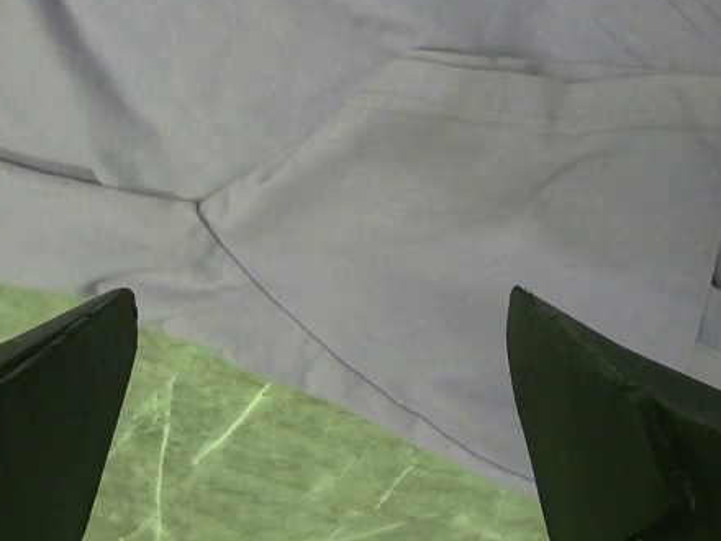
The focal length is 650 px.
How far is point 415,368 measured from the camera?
0.288m

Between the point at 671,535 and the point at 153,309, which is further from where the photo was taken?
the point at 153,309

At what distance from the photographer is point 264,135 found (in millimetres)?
269

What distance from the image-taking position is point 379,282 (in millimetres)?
278

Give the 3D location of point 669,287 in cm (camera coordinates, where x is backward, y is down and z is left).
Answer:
(-25.9, 0.7, -12.2)

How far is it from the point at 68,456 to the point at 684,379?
0.333 ft

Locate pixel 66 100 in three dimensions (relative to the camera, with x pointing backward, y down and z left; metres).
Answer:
(-0.280, -0.076, 0.132)

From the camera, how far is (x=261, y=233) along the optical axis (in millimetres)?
280

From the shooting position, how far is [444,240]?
26.9cm

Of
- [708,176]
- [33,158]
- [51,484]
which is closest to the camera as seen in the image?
[51,484]

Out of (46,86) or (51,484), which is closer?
(51,484)

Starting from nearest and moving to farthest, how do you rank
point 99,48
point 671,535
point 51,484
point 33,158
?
point 671,535
point 51,484
point 99,48
point 33,158

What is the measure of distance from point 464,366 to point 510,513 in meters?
0.076

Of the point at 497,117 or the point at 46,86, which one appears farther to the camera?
the point at 46,86

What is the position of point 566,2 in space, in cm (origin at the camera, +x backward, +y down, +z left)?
(-23.3, -9.9, -7.6)

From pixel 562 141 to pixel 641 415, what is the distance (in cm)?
18.4

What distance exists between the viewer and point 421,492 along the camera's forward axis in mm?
309

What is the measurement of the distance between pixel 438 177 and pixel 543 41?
0.214 feet

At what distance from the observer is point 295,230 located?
0.277 m

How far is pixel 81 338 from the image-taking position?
118 millimetres

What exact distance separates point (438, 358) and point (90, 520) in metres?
0.215

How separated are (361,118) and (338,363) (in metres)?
0.109

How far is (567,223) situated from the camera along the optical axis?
0.259 m
